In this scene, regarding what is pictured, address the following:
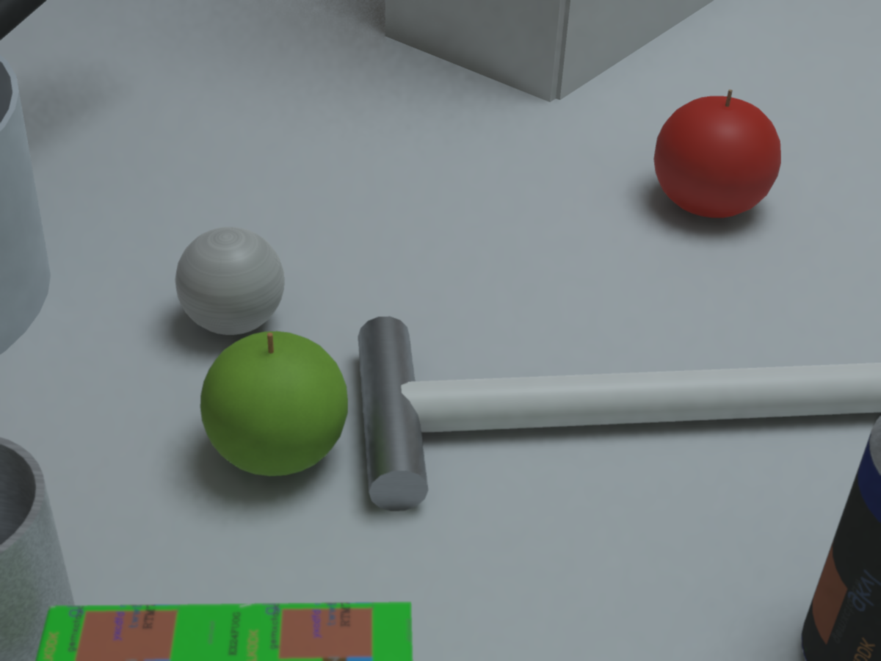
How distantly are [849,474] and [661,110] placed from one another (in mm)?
352

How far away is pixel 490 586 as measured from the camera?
53.7cm

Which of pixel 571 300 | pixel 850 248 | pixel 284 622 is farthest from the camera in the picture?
pixel 850 248

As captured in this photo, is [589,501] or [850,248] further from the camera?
[850,248]

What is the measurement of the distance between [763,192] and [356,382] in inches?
10.92

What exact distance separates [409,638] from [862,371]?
372 millimetres

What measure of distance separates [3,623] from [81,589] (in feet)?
0.305

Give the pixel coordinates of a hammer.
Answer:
[569,402]

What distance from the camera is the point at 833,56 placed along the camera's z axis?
0.940 metres

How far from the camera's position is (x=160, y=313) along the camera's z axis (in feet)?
2.212

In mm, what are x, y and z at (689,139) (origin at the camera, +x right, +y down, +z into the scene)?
(145, -112, 724)

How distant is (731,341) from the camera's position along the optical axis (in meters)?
0.672

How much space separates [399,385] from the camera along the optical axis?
597mm

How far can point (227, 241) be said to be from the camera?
2.070 feet

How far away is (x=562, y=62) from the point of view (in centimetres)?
85.5

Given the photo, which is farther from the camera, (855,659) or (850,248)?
(850,248)

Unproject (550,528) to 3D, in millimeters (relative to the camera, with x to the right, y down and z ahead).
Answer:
(50, 90, 564)

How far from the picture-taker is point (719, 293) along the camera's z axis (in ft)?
2.312
